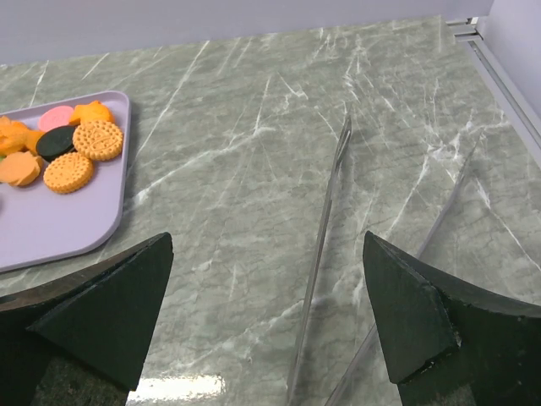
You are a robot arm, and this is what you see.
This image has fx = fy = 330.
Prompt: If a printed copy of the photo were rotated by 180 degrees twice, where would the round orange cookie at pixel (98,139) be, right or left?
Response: Left.

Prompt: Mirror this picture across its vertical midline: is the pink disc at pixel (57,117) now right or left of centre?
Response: Right.

